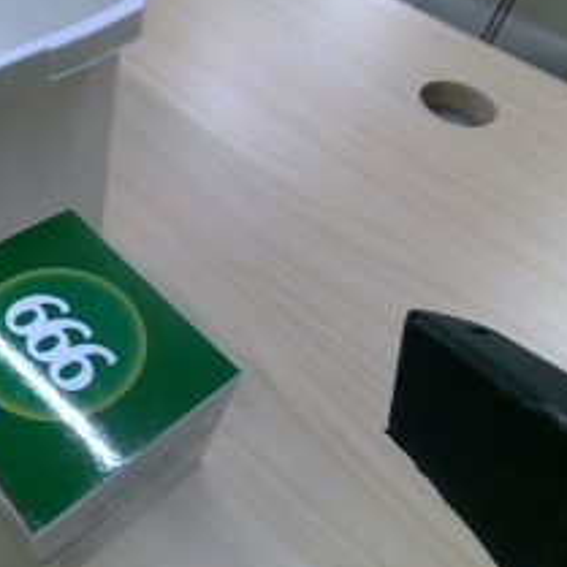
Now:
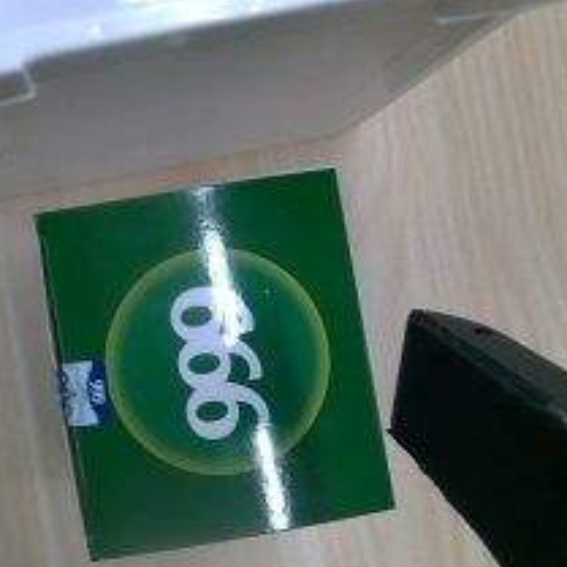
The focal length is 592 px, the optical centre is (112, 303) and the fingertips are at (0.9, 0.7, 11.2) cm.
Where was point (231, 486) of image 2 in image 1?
[115, 415]
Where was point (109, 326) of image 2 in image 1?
out of view
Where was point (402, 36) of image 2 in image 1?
[51, 102]
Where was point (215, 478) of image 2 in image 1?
[97, 414]
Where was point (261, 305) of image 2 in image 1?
[70, 292]
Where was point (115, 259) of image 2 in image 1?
out of view
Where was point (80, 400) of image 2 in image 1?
out of view
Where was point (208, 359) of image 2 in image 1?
[49, 339]
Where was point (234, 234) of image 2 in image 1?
[28, 261]
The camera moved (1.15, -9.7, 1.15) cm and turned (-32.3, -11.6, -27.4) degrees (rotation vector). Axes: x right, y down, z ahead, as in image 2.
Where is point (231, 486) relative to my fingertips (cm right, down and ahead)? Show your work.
In image 1: (115, 415)
Lens distortion: small
With the camera's turn undone = (115, 415) rotated by (32.3, 11.6, 27.4) degrees = (267, 99)
Disparity in y = 99 - 486 = -387 px
Pixels from centre = 99 - 303 = -204 px
Depth = (focal length * move down - pixels from centre * move ahead) / disparity = (592 * (-9.7) - (-204) * 1.15) / (-387) = (-5742.4 - (-234.6)) / (-387) = -5507.8 / (-387) = 14.2 cm
Right of the camera = (x - centre x) * depth / focal length = (231 - 112) * 14.2 / 592 = 2.9 cm
Down from the camera = (y - centre y) * depth / focal length = (486 - 303) * 14.2 / 592 = 4.4 cm
Offset = (right, down, depth) - fingertips = (2.9, 4.4, 14.2) - (0.9, 0.7, 11.2) = (2.0, 3.7, 3.0) cm
Would the fingertips close on that exact spot? no
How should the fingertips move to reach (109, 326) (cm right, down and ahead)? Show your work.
In image 1: out of view, so can't triangulate
Estimated depth ≈ 14.3 cm
Right of the camera = (x - centre x) * depth / focal length = (109 - 112) * 14.3 / 592 = -0.1 cm
Down from the camera = (y - centre y) * depth / focal length = (326 - 303) * 14.3 / 592 = 0.6 cm
Offset = (right, down, depth) - fingertips = (-0.1, 0.6, 14.3) - (0.9, 0.7, 11.2) = (-1.0, -0.1, 3.1) cm
Would the fingertips close on that exact spot? no
